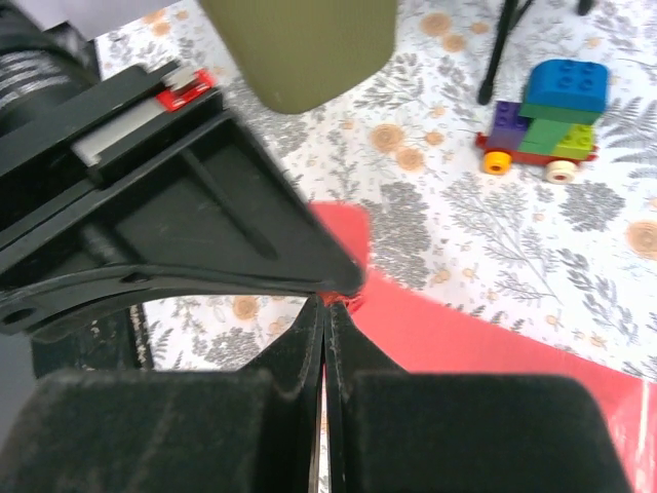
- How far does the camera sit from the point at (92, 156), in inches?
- 4.7 in
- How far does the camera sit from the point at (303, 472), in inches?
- 2.6 in
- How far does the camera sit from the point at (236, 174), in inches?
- 5.9 in
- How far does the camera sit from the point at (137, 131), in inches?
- 4.9 in
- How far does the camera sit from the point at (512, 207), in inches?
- 16.8 in
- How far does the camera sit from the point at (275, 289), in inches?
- 5.7 in
